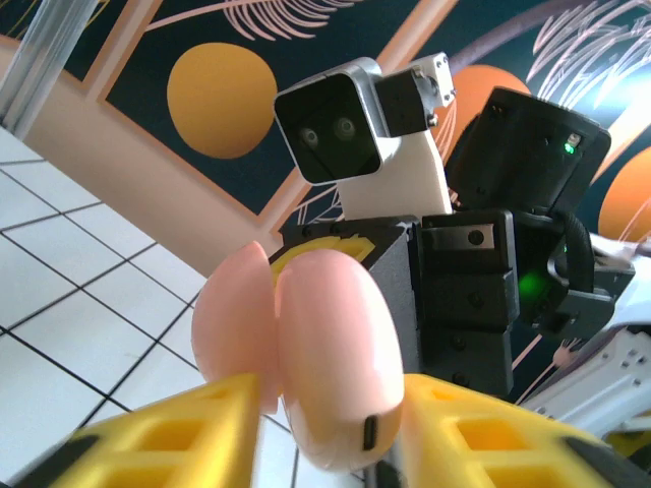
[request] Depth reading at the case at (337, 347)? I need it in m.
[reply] 0.076 m.
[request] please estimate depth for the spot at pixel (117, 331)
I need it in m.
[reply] 0.418 m.
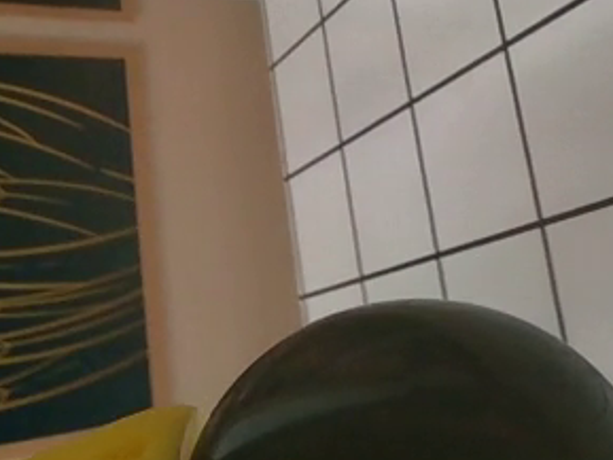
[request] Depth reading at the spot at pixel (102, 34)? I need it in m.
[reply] 0.750 m.
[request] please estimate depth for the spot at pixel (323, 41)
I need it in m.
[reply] 0.644 m.
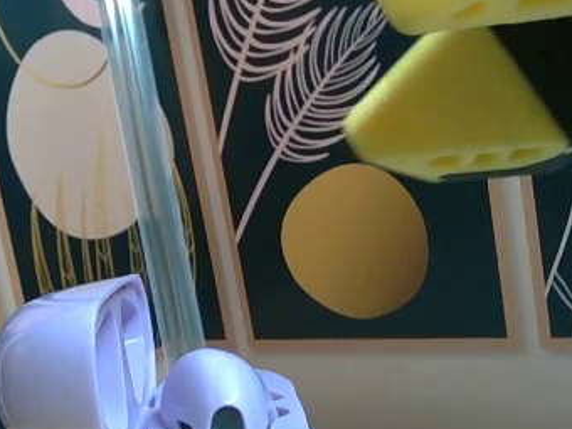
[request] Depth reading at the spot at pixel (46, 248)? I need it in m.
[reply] 0.715 m.
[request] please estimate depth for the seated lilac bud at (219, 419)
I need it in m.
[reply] 0.073 m.
